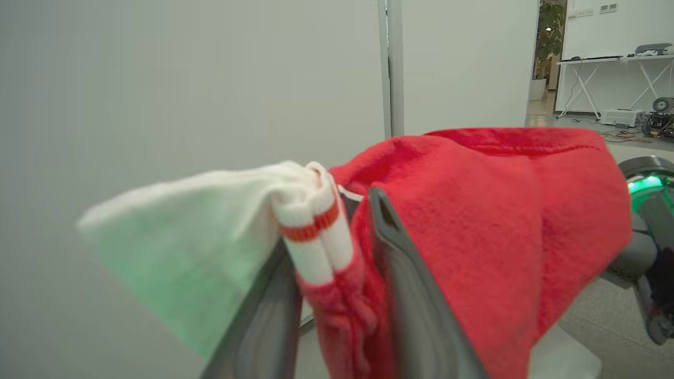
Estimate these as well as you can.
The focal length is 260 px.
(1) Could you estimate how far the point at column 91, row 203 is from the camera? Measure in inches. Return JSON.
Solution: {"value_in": 14.6}
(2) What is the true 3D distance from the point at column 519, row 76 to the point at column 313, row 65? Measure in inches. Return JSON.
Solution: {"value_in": 43.6}
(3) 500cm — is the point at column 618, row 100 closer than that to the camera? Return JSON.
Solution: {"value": true}
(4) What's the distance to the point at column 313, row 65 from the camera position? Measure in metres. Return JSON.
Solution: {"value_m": 0.535}
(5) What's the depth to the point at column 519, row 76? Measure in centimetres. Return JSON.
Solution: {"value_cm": 114.8}
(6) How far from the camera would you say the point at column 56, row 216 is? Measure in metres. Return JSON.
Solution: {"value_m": 0.348}
